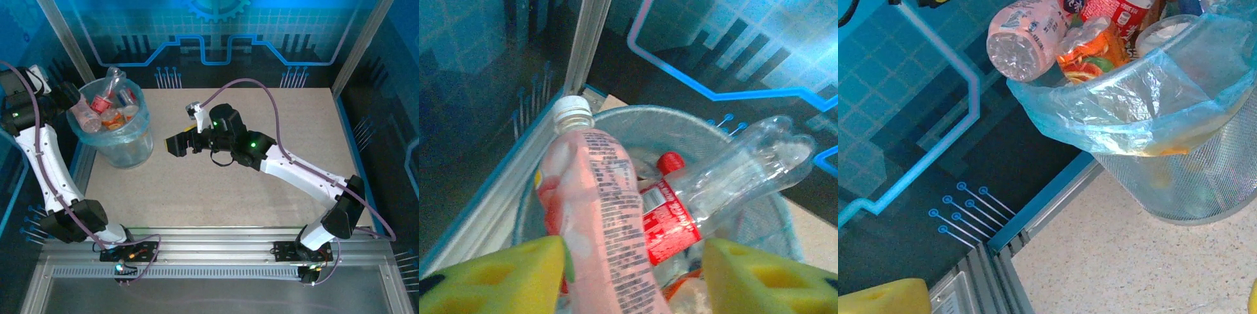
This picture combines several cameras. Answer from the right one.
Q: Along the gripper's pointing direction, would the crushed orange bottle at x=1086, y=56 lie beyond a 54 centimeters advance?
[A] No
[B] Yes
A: [A]
